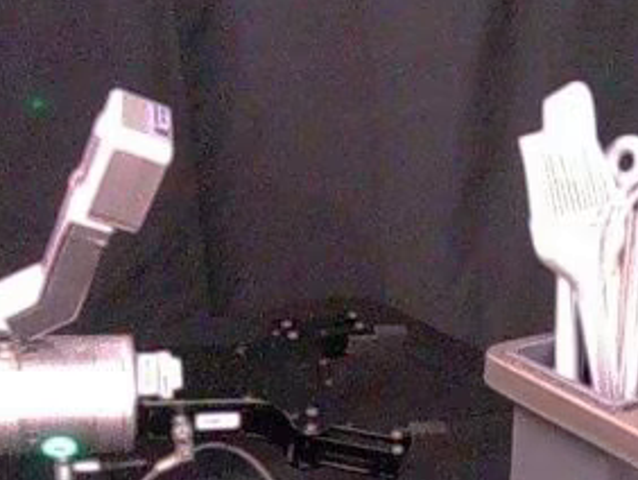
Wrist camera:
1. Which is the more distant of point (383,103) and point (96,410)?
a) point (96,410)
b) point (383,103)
b)
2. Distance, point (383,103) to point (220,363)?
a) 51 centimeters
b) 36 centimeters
a)
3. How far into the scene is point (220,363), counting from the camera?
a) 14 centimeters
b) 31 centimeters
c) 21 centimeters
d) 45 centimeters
d)
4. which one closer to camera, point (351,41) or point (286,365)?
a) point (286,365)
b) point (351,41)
a)
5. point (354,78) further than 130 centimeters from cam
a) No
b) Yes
a)
